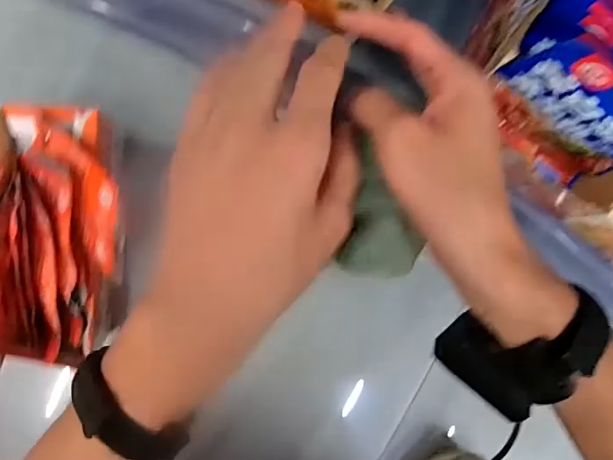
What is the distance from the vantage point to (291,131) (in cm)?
22.7

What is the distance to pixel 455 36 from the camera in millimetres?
357

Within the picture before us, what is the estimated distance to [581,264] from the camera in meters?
0.41

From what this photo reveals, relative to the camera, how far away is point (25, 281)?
0.32 meters

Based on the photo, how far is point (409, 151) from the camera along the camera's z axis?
9.21 inches

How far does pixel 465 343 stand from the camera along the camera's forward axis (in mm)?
292
